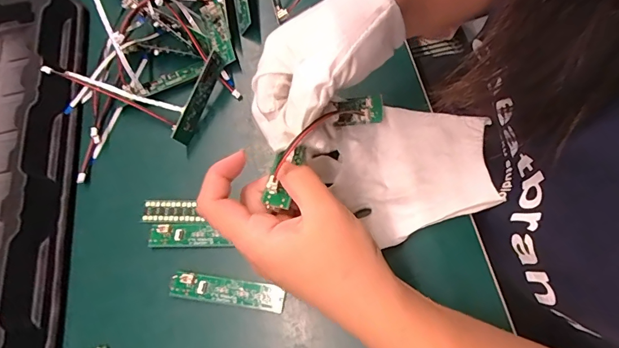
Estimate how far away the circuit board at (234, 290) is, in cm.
29.0
